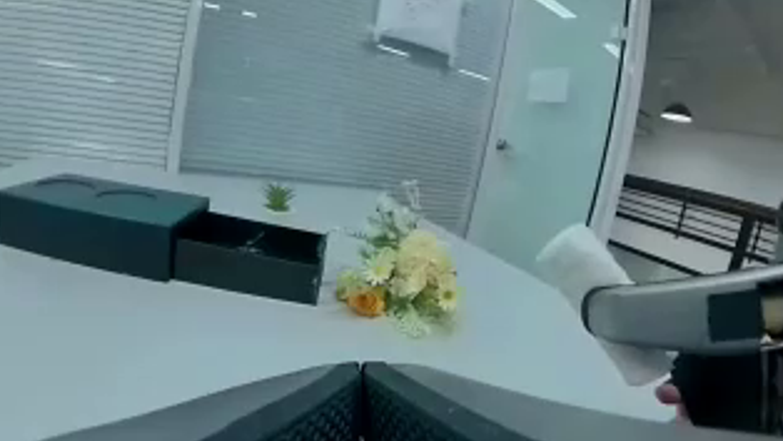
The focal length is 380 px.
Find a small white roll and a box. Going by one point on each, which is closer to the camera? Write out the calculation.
Small white roll: pixel (574, 265), depth ≈ 16.9 cm
Box: pixel (220, 250), depth ≈ 40.5 cm
Compare the depths: 16.9 < 40.5
Closer to the camera: small white roll
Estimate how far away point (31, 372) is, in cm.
21.2
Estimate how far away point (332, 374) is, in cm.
10.0
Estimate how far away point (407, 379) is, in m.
0.097
